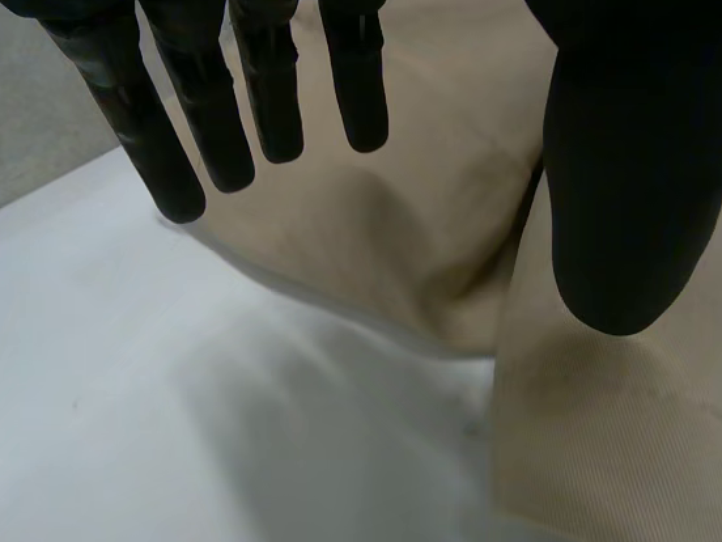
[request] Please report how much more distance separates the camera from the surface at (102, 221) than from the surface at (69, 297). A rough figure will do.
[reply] 10cm
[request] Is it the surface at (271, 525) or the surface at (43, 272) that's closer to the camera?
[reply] the surface at (271, 525)
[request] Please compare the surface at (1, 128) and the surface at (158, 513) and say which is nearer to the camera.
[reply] the surface at (158, 513)
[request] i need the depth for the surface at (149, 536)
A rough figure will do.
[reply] 21cm
